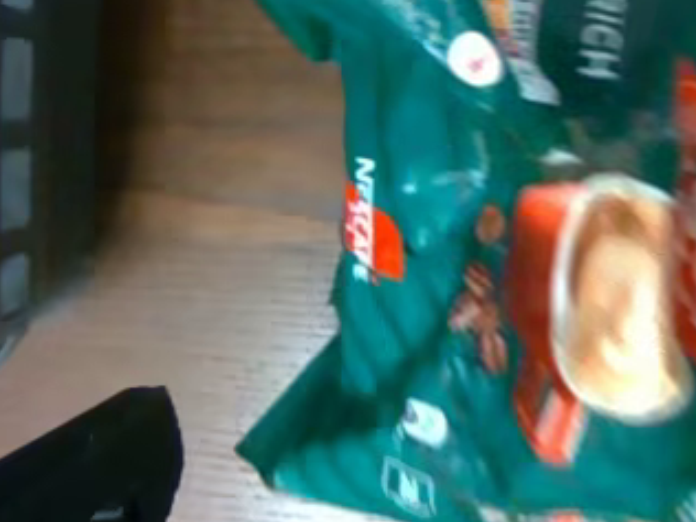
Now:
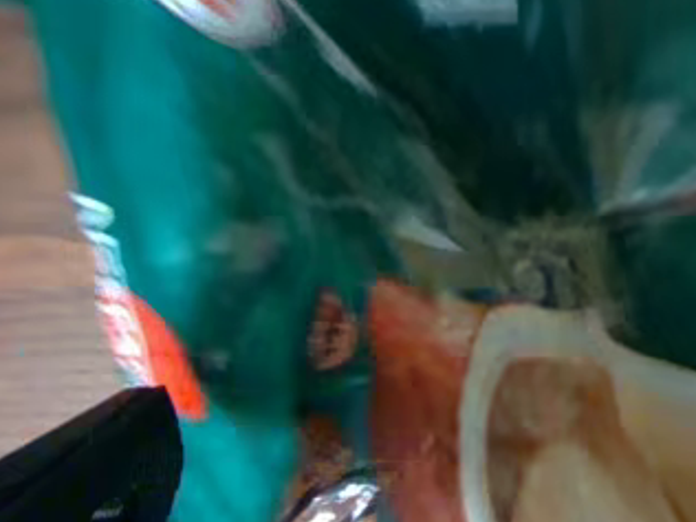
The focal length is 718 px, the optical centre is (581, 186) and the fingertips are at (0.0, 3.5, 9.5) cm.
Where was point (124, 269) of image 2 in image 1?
[373, 196]
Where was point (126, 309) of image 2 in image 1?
[366, 218]
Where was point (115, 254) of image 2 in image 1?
[369, 188]
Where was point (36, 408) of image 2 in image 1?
[219, 324]
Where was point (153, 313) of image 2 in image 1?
[386, 219]
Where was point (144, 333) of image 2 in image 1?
[374, 232]
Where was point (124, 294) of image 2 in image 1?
[368, 209]
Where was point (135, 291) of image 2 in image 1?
[377, 207]
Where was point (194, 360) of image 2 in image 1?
[407, 243]
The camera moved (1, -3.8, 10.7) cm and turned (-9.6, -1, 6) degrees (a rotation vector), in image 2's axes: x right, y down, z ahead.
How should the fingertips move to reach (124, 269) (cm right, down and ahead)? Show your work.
In image 1: (373, 196)
Lens distortion: small
Corrected for the turn = (373, 196) rotated by (9.6, 1, -6) degrees = (381, 97)
Parallax in x = 381 - 124 = 257 px
Pixels from centre = 381 - 581 = -200 px
Depth = (focal length * move right - pixels from centre * move ahead) / parallax = (718 * 1 - (-200) * 10.7) / 257 = (718 - (-2140)) / 257 = 2858 / 257 = 11.1 cm
Right of the camera = (x - centre x) * depth / focal length = (124 - 581) * 11.1 / 718 = -7.1 cm
Down from the camera = (y - centre y) * depth / focal length = (269 - 186) * 11.1 / 718 = 1.3 cm
Offset = (right, down, depth) - fingertips = (-7.1, 1.3, 11.1) - (0.0, 3.5, 9.5) = (-7.1, -2.2, 1.6) cm
Between the fingers? no
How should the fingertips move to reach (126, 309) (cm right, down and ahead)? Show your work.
In image 1: (366, 218)
Lens distortion: small
Corrected for the turn = (366, 218) rotated by (9.6, 1, -6) degrees = (377, 119)
Parallax in x = 377 - 126 = 251 px
Pixels from centre = 377 - 581 = -204 px
Depth = (focal length * move right - pixels from centre * move ahead) / parallax = (718 * 1 - (-204) * 10.7) / 251 = (718 - (-2182.8)) / 251 = 2900.8 / 251 = 11.6 cm
Right of the camera = (x - centre x) * depth / focal length = (126 - 581) * 11.6 / 718 = -7.4 cm
Down from the camera = (y - centre y) * depth / focal length = (309 - 186) * 11.6 / 718 = 2.0 cm
Offset = (right, down, depth) - fingertips = (-7.4, 2.0, 11.6) - (0.0, 3.5, 9.5) = (-7.4, -1.5, 2.1) cm
Between the fingers? no
